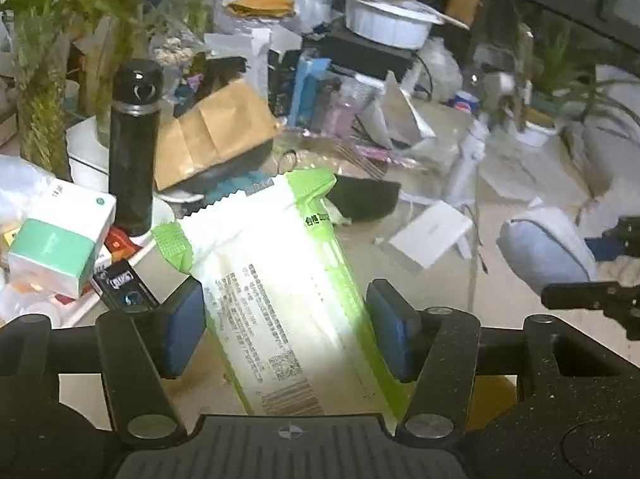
**Question:** Is the green-edged wipes pack @ <287, 321> farther from the camera than the black flask @ <140, 79>, or is it the other way around?
**Answer:** The black flask.

**Question:** width of the black flask @ <140, 79>, in centimetres?
**Answer:** 6 centimetres.

